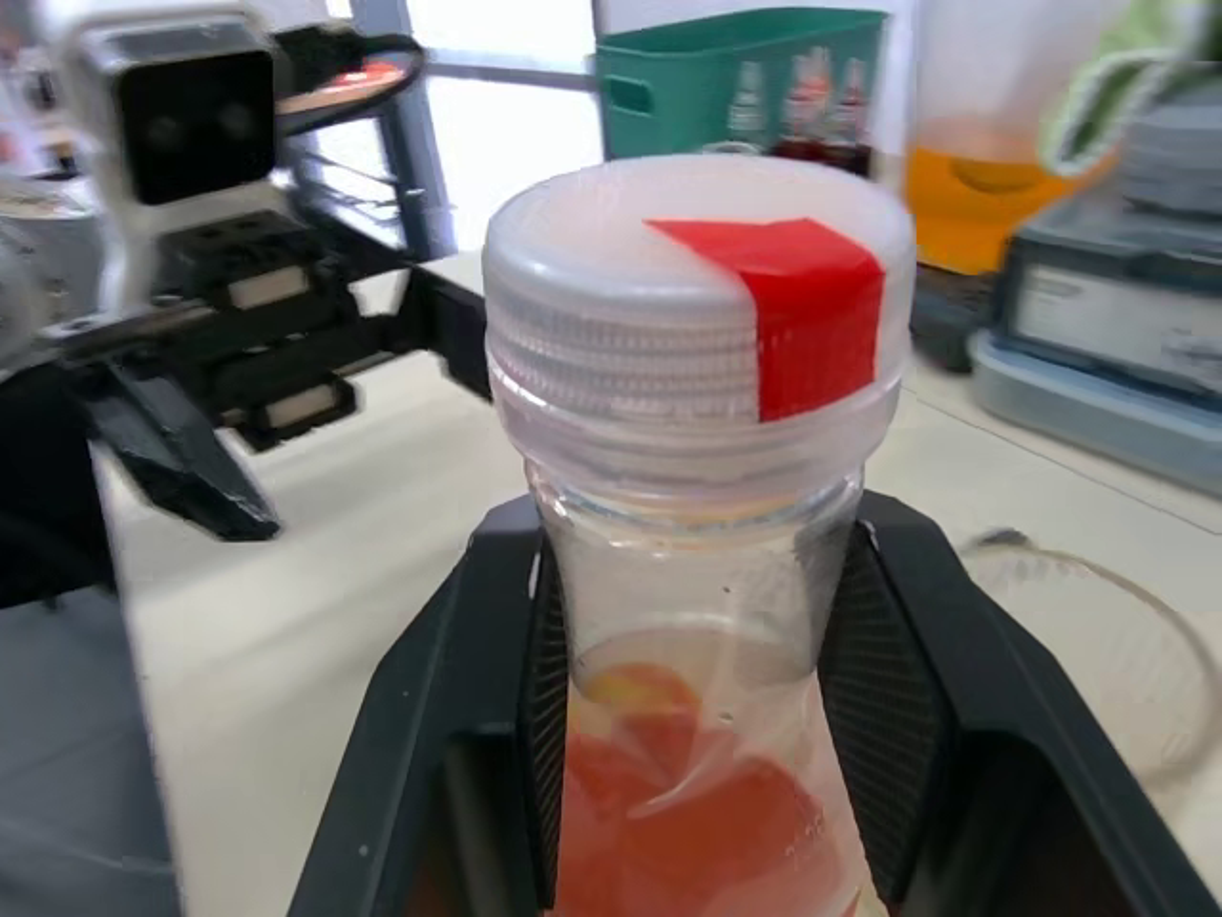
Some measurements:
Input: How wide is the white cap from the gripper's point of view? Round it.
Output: Approx. 4 cm.
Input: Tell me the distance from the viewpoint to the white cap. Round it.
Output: Approx. 6 cm.
